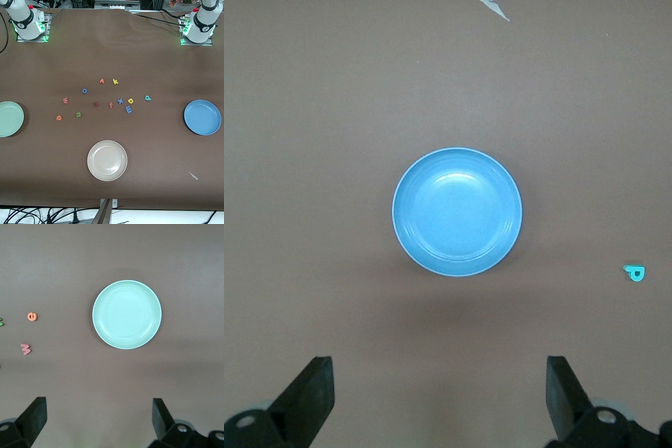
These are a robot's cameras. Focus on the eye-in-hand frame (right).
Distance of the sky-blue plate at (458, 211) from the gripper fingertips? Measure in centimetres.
About 41.1 centimetres
